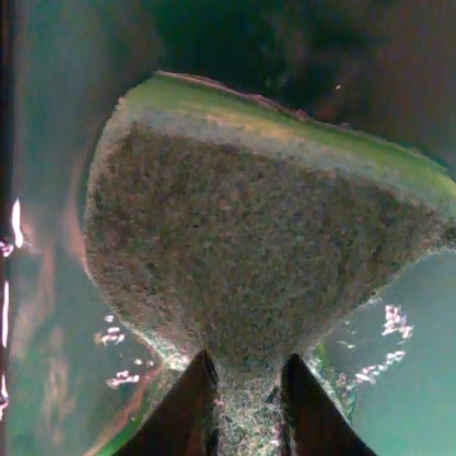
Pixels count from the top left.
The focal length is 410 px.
**Do the fingers need to come up or go down in the wrist cam's view to aim at the green-backed sponge located at 257,241?**
Up

**Depth estimate for the green-backed sponge located at 257,241, please. No need to be exact.**
7 centimeters

